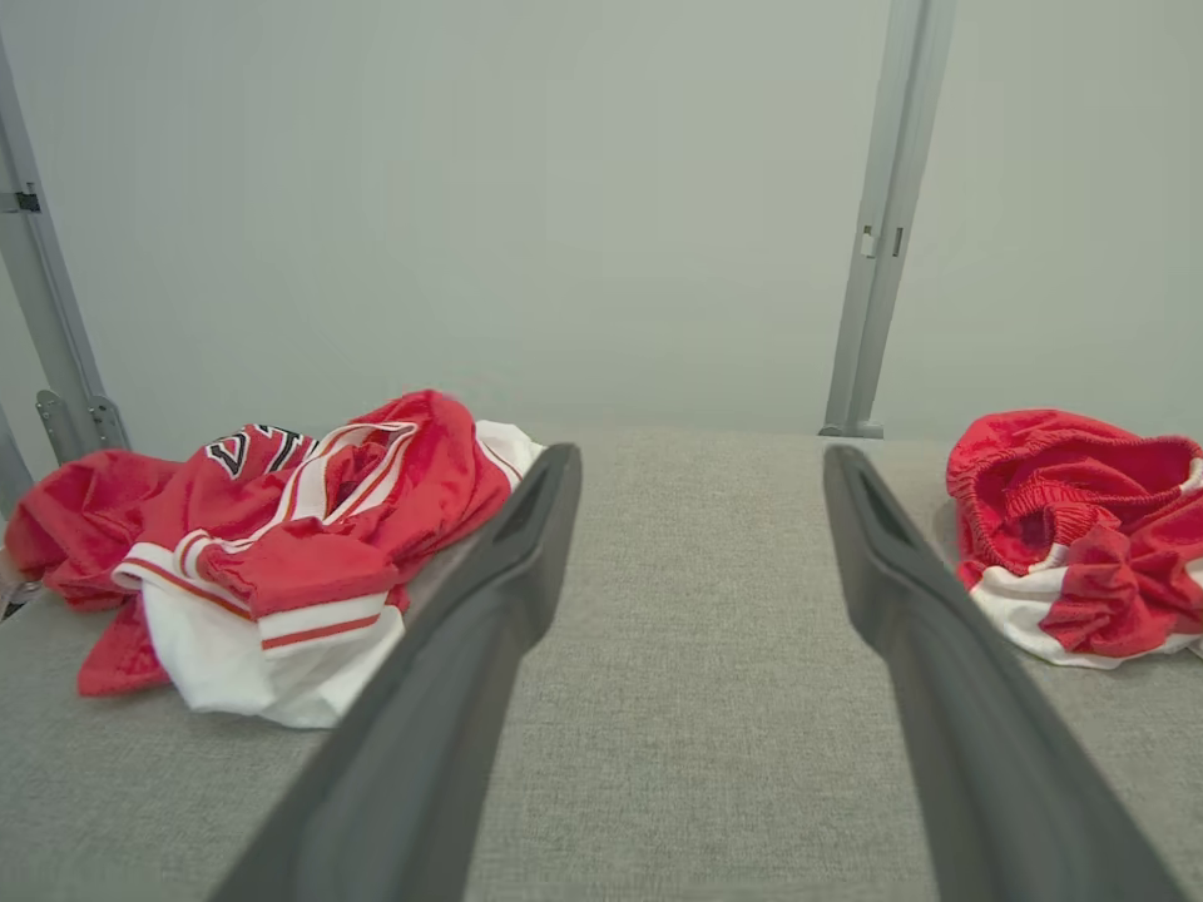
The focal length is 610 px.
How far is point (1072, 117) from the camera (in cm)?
69.7
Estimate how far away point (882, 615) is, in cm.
8.0
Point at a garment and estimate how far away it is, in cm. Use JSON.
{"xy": [1117, 559], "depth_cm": 27.0}
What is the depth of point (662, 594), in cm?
31.7
